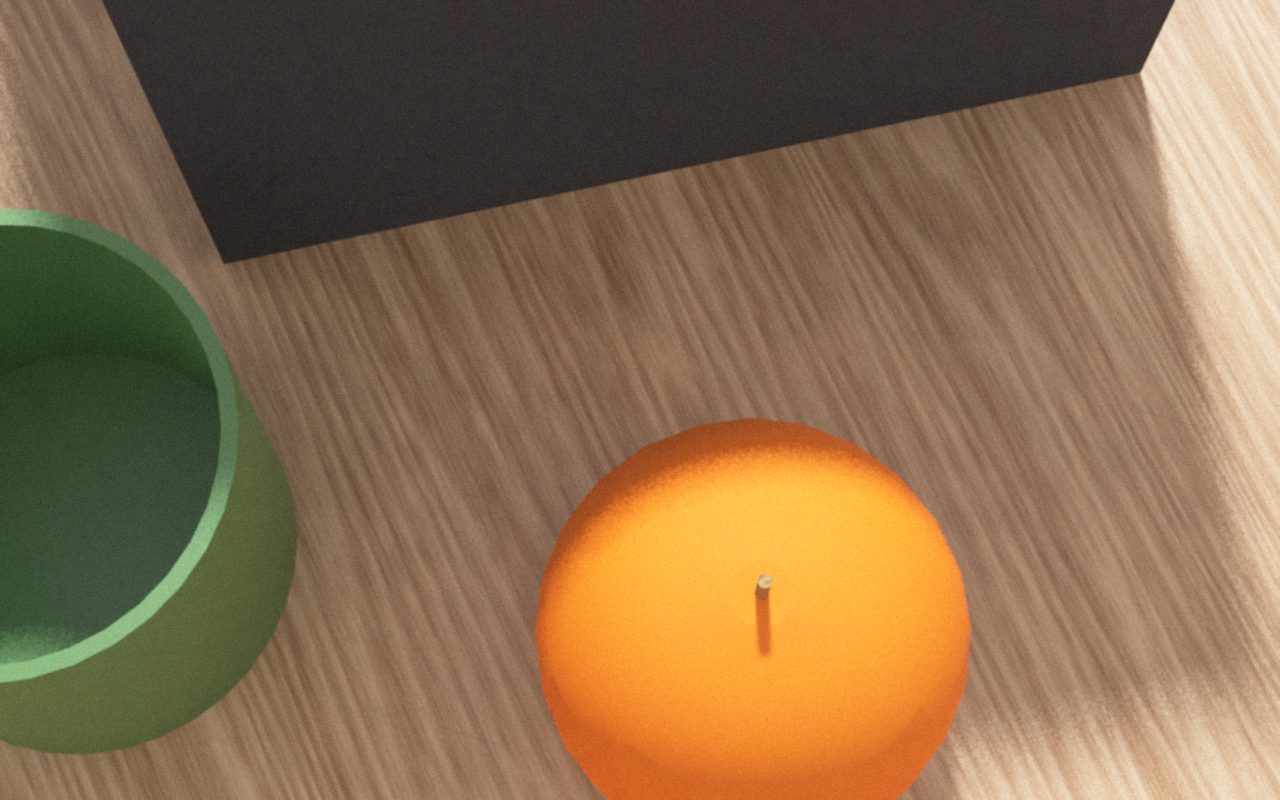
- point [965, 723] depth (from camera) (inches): 20
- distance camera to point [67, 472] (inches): 20
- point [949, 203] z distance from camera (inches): 21
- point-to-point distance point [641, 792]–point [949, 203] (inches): 6
